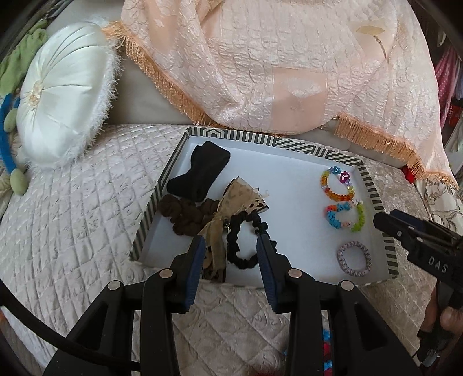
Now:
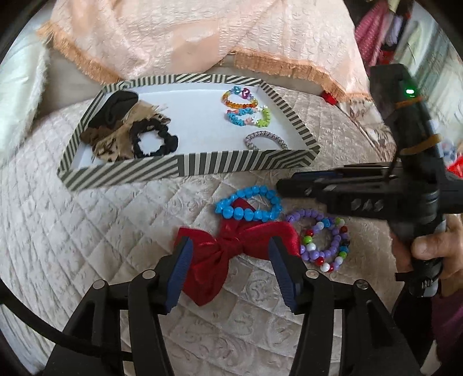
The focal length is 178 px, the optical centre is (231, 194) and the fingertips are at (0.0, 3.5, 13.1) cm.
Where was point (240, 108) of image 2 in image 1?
[338, 201]
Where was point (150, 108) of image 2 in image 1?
[249, 191]
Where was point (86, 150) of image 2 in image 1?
[162, 219]
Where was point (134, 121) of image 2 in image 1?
[232, 215]
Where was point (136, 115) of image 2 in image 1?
[233, 202]
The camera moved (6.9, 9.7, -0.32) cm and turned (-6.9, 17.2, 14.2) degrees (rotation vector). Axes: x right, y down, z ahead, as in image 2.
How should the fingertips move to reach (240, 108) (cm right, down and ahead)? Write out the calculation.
Match in image 1: (338, 201)
Lens distortion: too large to triangulate
Depth ≈ 29.0 cm
Right of the camera ≈ 1.5 cm
Down from the camera ≈ -15.3 cm
Offset = (right, down, depth) - fingertips = (1.5, -15.3, 29.0) - (0.0, 3.5, 13.1) = (1.5, -18.8, 15.9) cm
Between the fingers? no
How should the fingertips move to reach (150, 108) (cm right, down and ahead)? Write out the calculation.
Match in image 1: (249, 191)
Lens distortion: too large to triangulate
Depth ≈ 20.9 cm
Right of the camera ≈ -11.4 cm
Down from the camera ≈ -12.0 cm
Offset = (right, down, depth) - fingertips = (-11.4, -12.0, 20.9) - (0.0, 3.5, 13.1) = (-11.4, -15.5, 7.8) cm
Between the fingers? no
